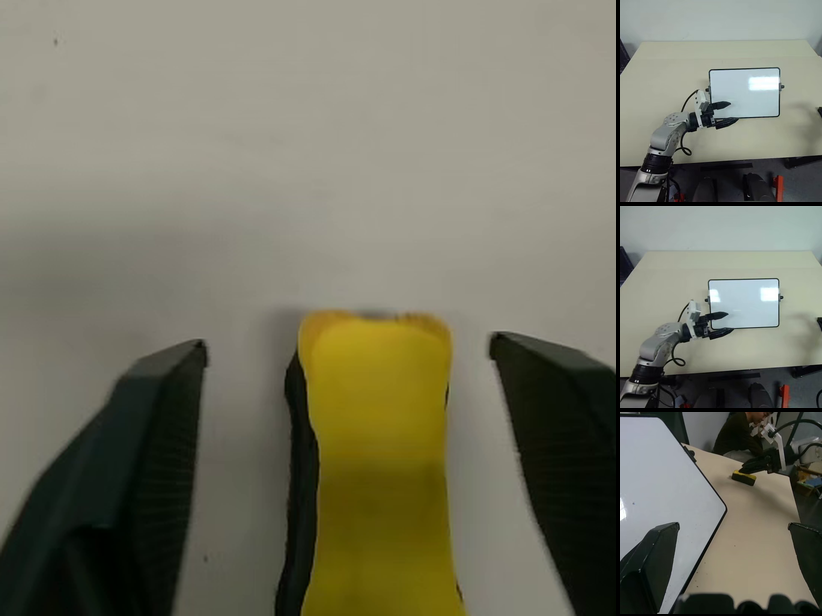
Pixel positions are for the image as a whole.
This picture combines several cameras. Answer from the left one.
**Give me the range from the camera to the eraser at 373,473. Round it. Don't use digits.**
Twelve centimetres.

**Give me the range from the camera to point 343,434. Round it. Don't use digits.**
Twelve centimetres.

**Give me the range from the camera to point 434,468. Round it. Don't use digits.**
Twelve centimetres.

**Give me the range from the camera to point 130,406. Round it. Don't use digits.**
Seven centimetres.

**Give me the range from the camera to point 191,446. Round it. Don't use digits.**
Nine centimetres.

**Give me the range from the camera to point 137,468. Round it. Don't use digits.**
Seven centimetres.

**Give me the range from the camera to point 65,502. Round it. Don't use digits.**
Six centimetres.

